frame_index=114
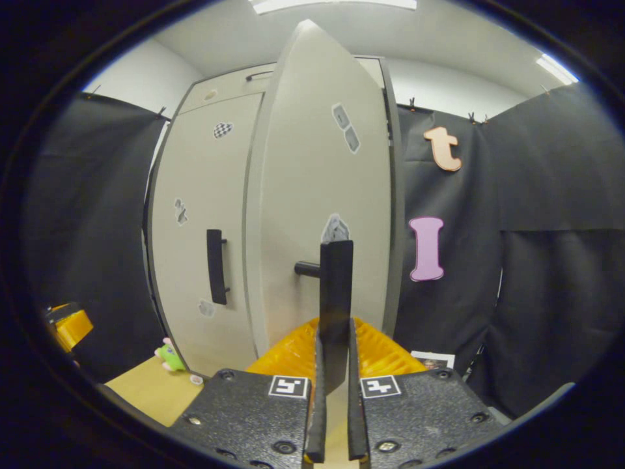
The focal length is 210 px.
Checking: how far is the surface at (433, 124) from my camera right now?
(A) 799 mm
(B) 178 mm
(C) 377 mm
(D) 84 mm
A
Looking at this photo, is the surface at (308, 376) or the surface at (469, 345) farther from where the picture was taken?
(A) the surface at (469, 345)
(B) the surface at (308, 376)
A
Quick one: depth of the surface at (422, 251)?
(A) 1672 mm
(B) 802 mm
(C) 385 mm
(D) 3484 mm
B
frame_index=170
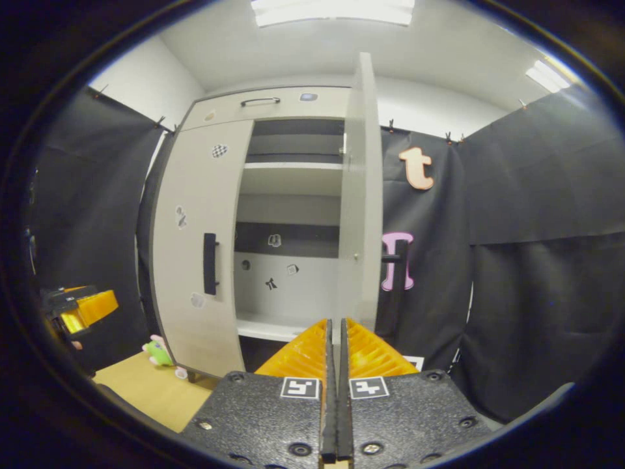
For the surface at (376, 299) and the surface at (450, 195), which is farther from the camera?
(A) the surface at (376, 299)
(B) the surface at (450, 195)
B
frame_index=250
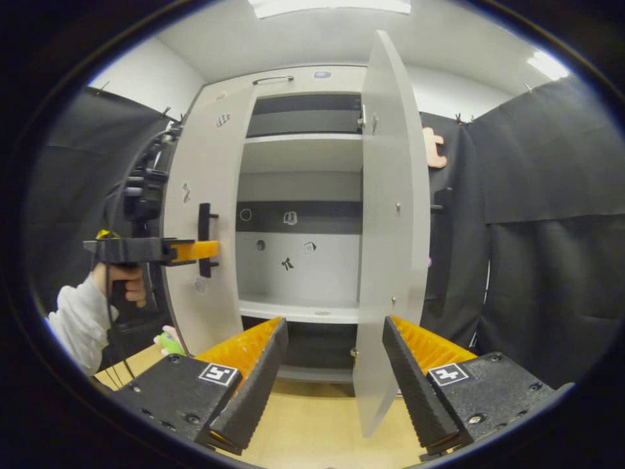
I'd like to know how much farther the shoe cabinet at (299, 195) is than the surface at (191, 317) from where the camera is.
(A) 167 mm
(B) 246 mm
B
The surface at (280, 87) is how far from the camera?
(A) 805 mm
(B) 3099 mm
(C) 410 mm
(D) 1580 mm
C
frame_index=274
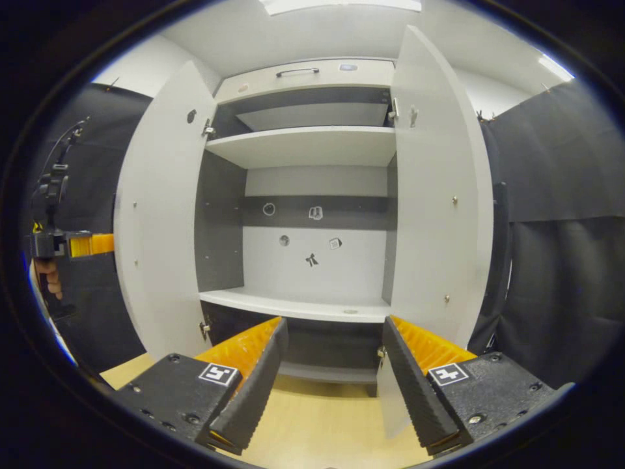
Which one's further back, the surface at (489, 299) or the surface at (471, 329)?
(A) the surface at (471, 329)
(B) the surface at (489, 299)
B
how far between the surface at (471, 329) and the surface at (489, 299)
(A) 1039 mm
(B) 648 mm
A
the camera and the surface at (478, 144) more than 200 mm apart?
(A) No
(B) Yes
A
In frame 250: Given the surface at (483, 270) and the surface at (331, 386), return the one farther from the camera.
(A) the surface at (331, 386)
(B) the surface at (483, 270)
B
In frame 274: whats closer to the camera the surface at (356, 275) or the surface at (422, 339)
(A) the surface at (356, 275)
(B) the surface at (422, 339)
B
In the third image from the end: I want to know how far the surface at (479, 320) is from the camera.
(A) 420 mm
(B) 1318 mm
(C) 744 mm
C
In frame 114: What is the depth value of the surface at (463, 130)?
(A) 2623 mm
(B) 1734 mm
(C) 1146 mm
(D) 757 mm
D
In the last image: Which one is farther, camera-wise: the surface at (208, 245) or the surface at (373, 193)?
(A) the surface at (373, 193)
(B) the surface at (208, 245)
A
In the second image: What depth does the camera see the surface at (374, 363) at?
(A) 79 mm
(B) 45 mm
A
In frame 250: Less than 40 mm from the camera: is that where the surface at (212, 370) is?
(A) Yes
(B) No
B
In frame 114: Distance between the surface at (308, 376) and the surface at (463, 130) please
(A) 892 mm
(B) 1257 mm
B
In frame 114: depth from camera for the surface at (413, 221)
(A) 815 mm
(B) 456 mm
A
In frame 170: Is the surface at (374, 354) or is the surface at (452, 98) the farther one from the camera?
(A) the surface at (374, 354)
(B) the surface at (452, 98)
B
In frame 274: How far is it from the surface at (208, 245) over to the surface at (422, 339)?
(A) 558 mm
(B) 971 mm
A
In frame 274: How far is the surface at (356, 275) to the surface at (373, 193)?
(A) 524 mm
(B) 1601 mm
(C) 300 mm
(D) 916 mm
C
